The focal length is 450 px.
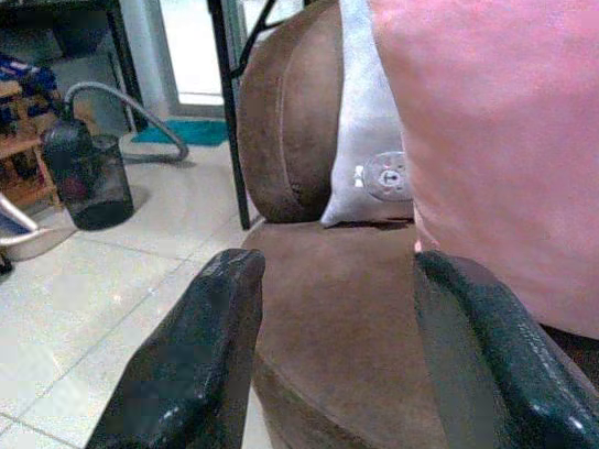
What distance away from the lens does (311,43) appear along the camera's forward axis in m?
0.636

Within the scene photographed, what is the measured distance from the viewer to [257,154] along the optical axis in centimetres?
63.7

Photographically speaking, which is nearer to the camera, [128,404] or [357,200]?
[128,404]

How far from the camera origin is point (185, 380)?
0.061 metres

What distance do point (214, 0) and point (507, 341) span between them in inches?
45.30

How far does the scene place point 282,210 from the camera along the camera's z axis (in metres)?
0.664

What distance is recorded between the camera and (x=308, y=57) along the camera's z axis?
62.8 centimetres

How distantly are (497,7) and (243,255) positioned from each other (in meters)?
0.265

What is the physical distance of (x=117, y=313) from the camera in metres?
1.068

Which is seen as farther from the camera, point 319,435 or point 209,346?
point 319,435

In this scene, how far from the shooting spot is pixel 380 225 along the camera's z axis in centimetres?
61.0

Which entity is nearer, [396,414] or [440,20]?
[440,20]

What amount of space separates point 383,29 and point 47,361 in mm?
969

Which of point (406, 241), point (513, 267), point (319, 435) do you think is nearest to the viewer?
point (513, 267)

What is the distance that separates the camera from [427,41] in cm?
30.3

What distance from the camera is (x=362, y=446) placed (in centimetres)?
40.8

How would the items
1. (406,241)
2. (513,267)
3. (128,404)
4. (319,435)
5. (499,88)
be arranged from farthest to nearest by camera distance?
(406,241), (319,435), (513,267), (499,88), (128,404)

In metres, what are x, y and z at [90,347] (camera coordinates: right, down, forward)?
(-0.455, 0.269, 0.979)

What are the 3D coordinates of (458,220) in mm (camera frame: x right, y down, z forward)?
(134, -3, 375)

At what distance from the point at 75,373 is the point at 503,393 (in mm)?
1028

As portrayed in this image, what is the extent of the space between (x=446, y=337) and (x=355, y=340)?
0.377 m

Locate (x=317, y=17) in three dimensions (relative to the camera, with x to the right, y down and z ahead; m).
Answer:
(0.027, -0.307, 0.659)
